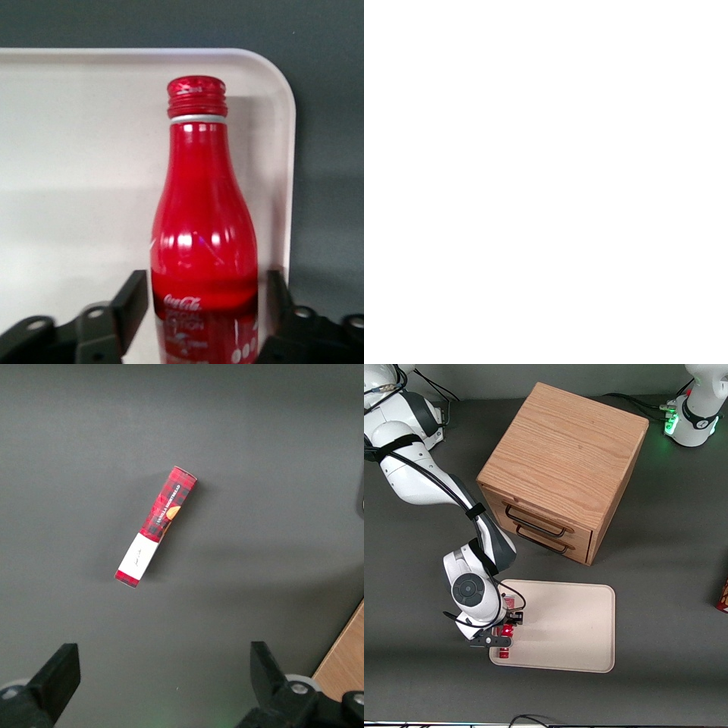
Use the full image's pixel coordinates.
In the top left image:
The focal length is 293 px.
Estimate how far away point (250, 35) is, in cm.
16.6
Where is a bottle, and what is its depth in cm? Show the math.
Pixel: (203, 220)
Edge pixels: (153, 221), (250, 218)
Size in pixels = √((250 − 153)² + (221 − 218)²) = 97 px
Actual size ≈ 4.6 cm
Depth = focal length × actual size ÷ size in pixels = 293 × 4.6 ÷ 97 = 13.9 cm
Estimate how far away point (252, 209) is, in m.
0.17
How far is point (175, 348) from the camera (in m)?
0.13
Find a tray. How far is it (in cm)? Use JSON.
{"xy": [66, 152], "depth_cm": 17.4}
